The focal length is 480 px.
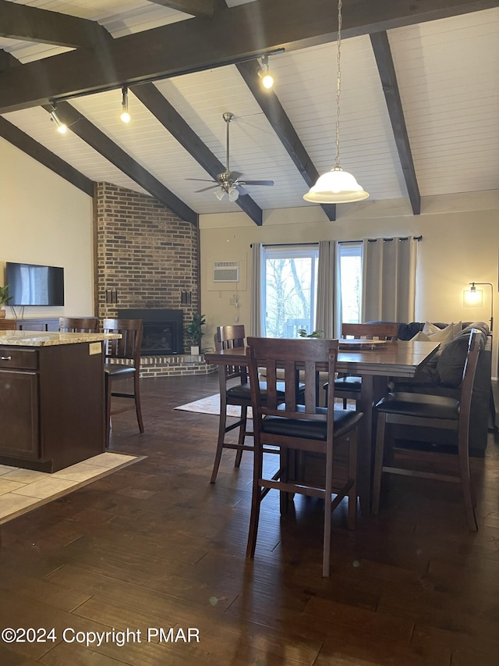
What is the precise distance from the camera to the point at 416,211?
708cm

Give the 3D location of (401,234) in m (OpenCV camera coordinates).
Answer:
(2.29, -1.49, 7.28)

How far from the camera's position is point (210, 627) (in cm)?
168

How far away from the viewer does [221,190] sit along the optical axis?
5.52 metres

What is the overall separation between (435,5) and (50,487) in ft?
13.8

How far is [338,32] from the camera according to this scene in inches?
148

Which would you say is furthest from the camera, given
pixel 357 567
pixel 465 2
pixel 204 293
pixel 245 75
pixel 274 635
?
pixel 204 293

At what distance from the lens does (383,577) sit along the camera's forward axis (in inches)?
78.4

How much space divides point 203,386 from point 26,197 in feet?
12.0

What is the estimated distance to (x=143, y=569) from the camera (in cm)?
204

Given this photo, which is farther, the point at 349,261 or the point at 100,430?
the point at 349,261

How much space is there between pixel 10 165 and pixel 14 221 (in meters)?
0.76

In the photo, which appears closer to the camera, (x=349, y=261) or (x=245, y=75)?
(x=245, y=75)

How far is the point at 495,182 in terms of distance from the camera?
21.5ft

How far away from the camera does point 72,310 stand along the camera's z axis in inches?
299

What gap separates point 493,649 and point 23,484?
260cm

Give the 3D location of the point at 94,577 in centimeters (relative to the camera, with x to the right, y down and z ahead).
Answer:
(-64, 101, 199)

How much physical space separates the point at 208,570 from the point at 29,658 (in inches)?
28.6

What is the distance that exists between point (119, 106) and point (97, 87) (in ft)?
3.93

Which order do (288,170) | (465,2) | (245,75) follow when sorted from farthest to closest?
(288,170) → (245,75) → (465,2)

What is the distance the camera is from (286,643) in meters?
1.60

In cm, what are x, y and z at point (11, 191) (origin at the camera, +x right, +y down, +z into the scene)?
(-325, -193, 657)

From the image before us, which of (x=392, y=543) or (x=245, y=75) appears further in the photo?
(x=245, y=75)
